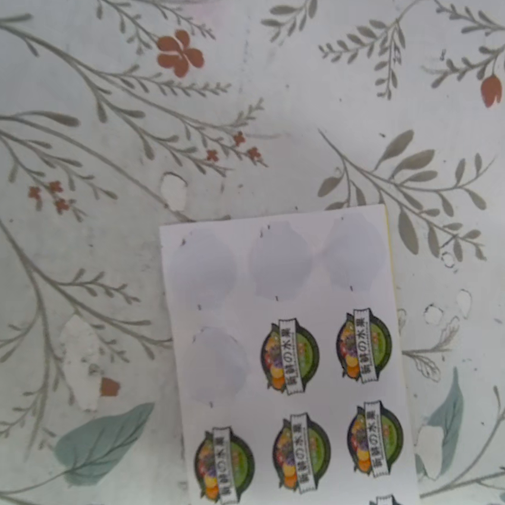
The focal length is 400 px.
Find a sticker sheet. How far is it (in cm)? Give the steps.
Pixel: (279, 286)
Edge pixels: (182, 425), (407, 398)
Apparent size = √((407 − 182)² + (425 − 398)²) = 227 px
Physical size ≈ 7.3 cm
Depth = focal length × physical size ÷ apparent size = 400 × 7.3 ÷ 227 = 12.9 cm
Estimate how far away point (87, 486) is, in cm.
12.4
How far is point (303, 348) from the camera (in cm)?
13.0
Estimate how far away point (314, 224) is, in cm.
13.1
